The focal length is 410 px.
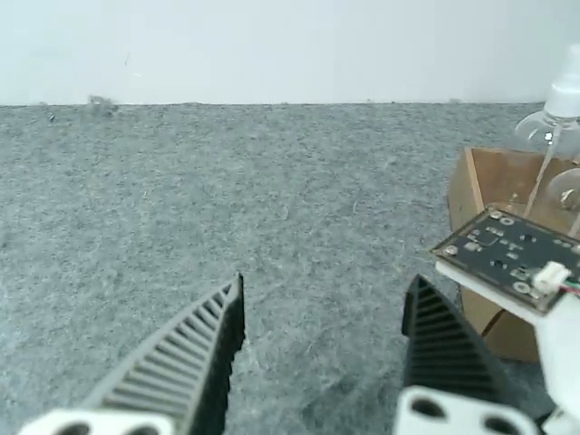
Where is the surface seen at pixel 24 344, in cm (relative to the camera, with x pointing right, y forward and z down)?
(-16.9, 26.1, 8.0)

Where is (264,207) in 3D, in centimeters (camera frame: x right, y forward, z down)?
(-2.1, 34.9, -1.1)

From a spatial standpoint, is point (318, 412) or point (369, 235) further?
point (369, 235)

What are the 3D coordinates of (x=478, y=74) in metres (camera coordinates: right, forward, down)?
(0.212, 0.457, -0.162)

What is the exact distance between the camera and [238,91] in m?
0.466

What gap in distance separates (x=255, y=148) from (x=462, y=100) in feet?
0.836

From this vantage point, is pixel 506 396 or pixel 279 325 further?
pixel 279 325

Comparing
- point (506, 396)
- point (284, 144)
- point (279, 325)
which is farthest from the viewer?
point (284, 144)

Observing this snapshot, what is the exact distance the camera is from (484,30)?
42.3 cm

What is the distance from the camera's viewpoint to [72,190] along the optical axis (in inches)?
14.38

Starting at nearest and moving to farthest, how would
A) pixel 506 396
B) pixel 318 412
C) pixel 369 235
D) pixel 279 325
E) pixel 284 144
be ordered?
1. pixel 506 396
2. pixel 318 412
3. pixel 279 325
4. pixel 369 235
5. pixel 284 144

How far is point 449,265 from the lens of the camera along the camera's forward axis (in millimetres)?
165

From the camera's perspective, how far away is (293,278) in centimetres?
29.5

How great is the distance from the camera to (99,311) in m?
0.277

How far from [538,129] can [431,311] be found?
0.225 meters

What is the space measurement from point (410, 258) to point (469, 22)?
0.888 ft

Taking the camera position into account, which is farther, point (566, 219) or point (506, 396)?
point (566, 219)

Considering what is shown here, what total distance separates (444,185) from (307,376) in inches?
8.67

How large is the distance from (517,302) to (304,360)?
0.139m

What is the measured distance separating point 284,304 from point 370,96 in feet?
0.973

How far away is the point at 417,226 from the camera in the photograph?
13.14 inches

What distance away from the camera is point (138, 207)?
1.140 feet

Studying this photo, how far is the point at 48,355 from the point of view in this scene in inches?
10.06
